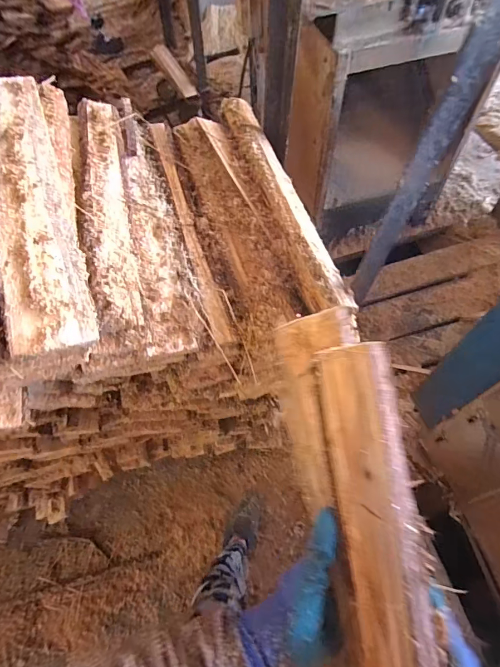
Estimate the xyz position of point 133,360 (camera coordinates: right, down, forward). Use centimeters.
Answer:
(-15.7, 3.7, 52.4)

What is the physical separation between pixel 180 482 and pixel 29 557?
0.503 metres

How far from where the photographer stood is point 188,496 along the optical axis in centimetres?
124.5

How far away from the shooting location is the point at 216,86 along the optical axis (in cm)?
210.6

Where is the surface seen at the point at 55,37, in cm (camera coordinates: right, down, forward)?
(-73.8, -112.5, 146.9)

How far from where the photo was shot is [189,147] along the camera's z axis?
0.747 meters

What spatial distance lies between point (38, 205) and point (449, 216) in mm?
1582

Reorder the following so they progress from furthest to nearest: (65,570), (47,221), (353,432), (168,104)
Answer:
(168,104)
(65,570)
(47,221)
(353,432)

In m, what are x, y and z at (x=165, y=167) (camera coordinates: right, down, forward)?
(-0.156, -0.307, 0.715)

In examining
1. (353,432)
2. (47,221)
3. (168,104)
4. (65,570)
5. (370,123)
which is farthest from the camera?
(168,104)

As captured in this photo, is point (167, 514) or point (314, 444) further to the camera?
point (167, 514)

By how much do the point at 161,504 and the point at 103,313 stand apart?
0.945 metres

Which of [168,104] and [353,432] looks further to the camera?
[168,104]

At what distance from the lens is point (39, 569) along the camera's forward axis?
46.78 inches

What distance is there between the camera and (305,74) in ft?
3.696

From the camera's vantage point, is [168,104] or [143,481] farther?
[168,104]

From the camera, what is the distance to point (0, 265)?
47.3 cm

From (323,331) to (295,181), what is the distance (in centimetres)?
110.2

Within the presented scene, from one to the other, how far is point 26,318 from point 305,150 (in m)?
1.120

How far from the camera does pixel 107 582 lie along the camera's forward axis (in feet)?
3.773

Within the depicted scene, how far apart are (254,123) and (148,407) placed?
22.63 inches

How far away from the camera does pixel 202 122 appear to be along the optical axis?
0.735 meters

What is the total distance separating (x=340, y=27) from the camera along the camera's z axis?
0.896 metres
